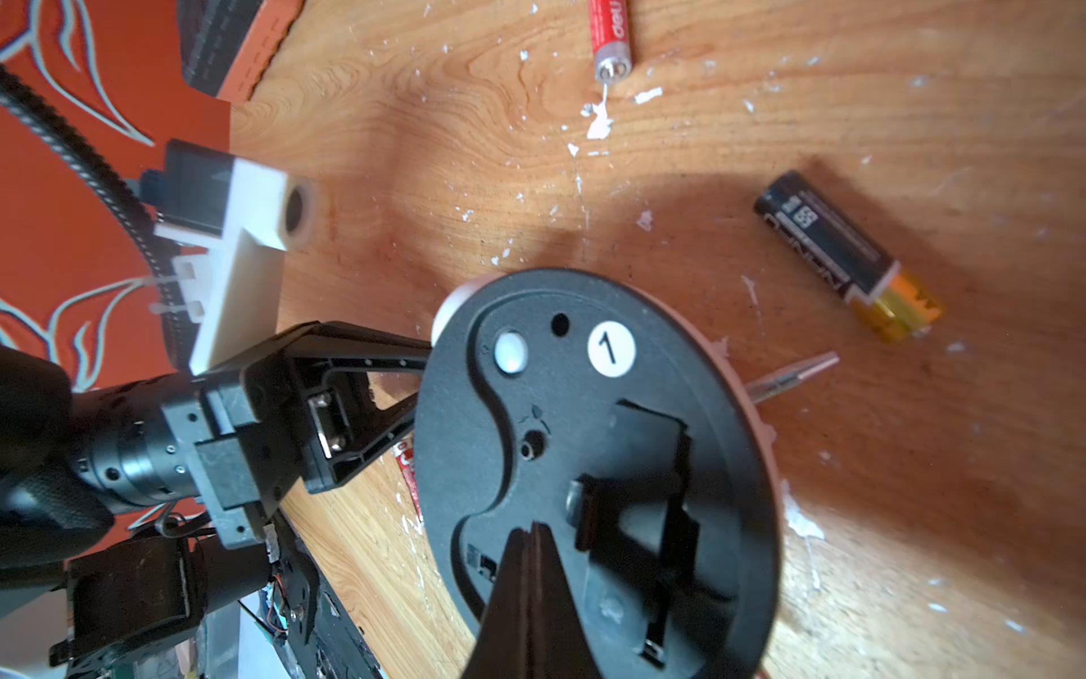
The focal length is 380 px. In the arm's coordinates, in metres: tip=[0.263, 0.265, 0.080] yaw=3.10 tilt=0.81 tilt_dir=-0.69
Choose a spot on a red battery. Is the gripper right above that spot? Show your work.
Red battery: pixel (608, 69)
Going straight down, the gripper lands at: (644, 473)
Offset right in the picture ≈ -0.010 m
Offset up in the picture ≈ 0.142 m
Picture right, in the arm's axes = (cos(yaw), sin(yaw)) = (cos(3.10), sin(3.10)) = (-0.999, 0.042)
Picture up, in the arm's axes = (-sin(yaw), cos(yaw)) = (-0.042, -0.999)
Move = offset right × picture right + offset up × picture up = -0.010 × (-0.999, 0.042) + 0.142 × (-0.042, -0.999) = (0.004, -0.142) m
Target = tip + move = (0.263, 0.265) + (0.004, -0.142) = (0.267, 0.123) m
Distance to move = √(0.004² + (-0.142)²) = 0.142 m
Lined up (within 0.02 m)? 0.142 ≥ 0.02, so no
